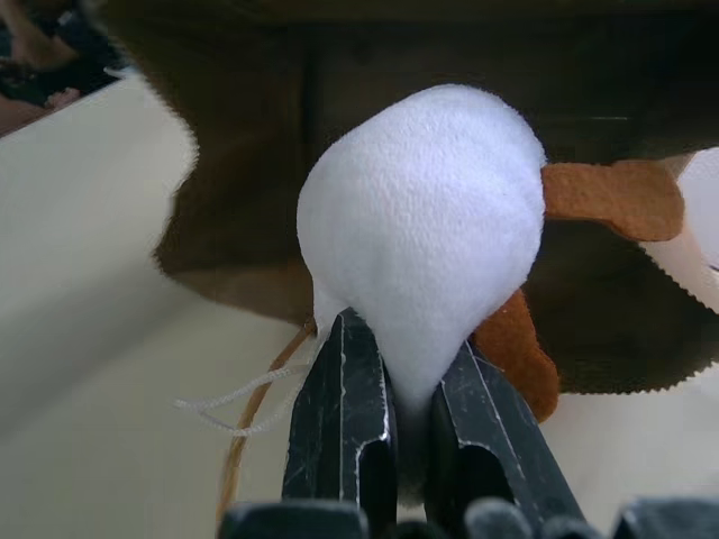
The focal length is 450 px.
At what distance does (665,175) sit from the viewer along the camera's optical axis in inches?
3.44

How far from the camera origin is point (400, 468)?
0.234ft

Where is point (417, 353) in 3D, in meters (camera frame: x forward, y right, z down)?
(0.065, 0.009, 0.012)

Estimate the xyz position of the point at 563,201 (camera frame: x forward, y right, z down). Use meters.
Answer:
(0.080, 0.038, -0.012)

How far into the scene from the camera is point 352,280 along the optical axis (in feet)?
0.246

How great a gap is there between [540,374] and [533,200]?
1.27 inches

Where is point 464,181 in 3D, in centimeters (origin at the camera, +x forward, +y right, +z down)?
(7.1, 1.8, -1.4)

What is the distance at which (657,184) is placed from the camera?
8.6 cm

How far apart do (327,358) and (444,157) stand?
1.50 inches

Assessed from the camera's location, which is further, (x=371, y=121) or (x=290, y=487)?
(x=371, y=121)

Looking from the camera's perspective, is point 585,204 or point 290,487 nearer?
point 290,487

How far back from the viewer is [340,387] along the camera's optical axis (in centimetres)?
6.2

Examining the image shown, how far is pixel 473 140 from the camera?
7.7cm

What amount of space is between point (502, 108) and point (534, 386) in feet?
0.179

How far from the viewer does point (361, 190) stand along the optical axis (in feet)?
0.243

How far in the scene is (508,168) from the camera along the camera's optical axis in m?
0.076

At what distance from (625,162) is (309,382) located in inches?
2.90

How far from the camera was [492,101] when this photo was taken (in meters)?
0.088

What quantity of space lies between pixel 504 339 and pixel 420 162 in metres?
0.035
